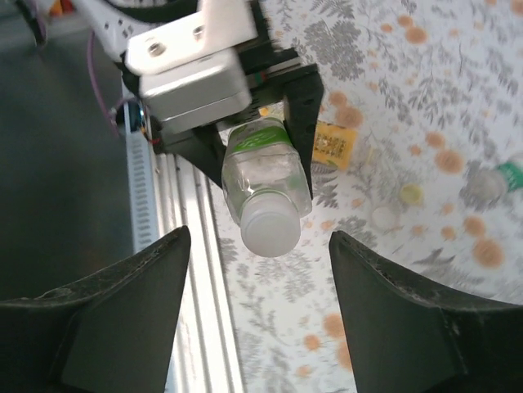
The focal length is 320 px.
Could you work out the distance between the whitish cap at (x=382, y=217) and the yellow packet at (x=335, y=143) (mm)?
132 mm
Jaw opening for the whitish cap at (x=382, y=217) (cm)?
4.2 cm
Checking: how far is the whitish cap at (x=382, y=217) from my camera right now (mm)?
482 mm
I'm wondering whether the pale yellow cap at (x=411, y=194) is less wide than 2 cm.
no
